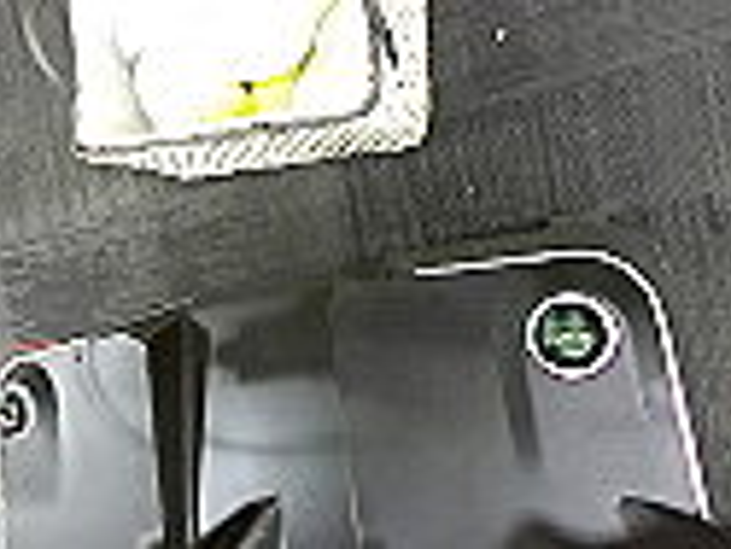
Checking: how far is the spot at (260,102) from my camera right now in millimetres?
roughly 638 mm
I'd like to know which is nearer the camera: the spot at (616,452) or the spot at (377,236).
the spot at (616,452)
How far into the scene is the spot at (412,522), counting from the camera in millimetres?
roughly 366 mm
Is the spot at (230,154) or is the spot at (90,388) the farther one from the camera?
the spot at (230,154)
